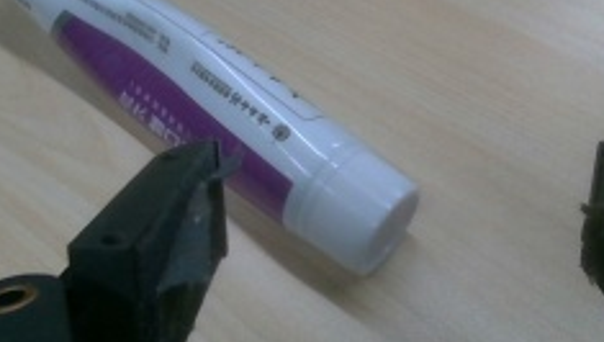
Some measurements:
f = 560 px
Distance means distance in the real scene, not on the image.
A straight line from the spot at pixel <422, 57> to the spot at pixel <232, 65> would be 74 mm long.
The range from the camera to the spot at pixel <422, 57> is 193 mm.
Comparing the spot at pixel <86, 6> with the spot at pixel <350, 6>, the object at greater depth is the spot at pixel <350, 6>.
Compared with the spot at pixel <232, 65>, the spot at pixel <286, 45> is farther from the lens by 49 mm.
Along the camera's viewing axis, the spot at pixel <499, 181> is 163 mm out.
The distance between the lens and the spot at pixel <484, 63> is 190 mm.
